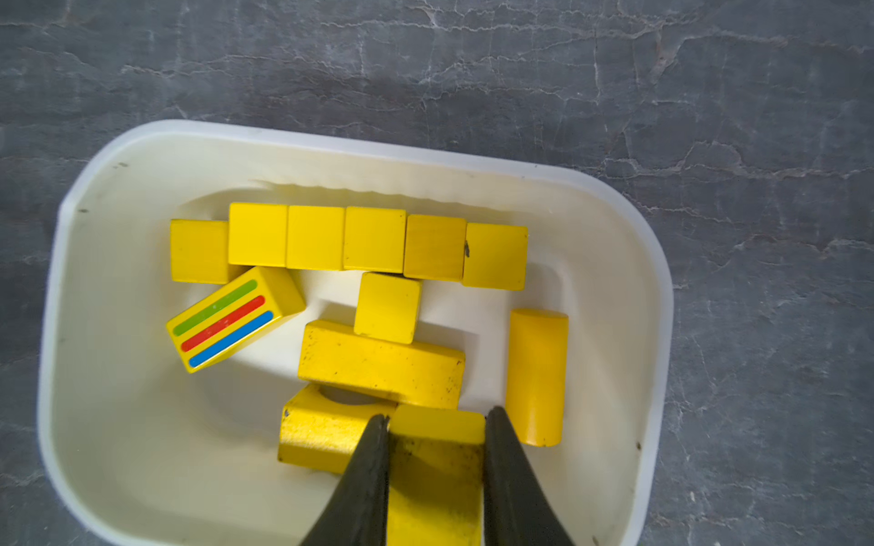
[request] Wider than 1 cm? I mean the cylinder @ (536, 378).
[reply] Yes
[request] For my lab report, what is the width of the striped brick @ (226, 321) in cm?
[reply] 3.0 cm, roughly.
[request] Distance of the striped brick @ (226, 321) from the lens in cm?
[reply] Maybe 15.7 cm.
[request] Distance of the yellow bar @ (435, 472) from the lens in cm?
[reply] Approximately 7.8 cm.
[request] What distance is there between the striped brick @ (226, 321) and the cylinder @ (536, 378) in cm?
[reply] The distance is about 16.1 cm.
